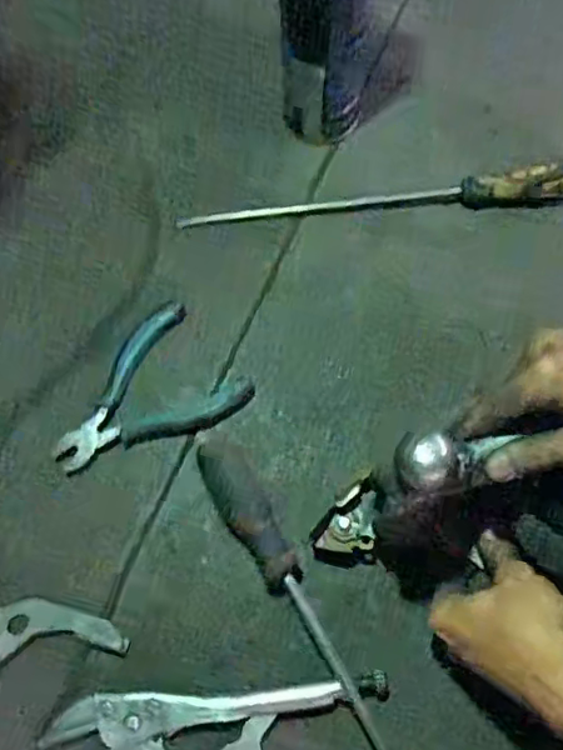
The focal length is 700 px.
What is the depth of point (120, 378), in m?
0.529
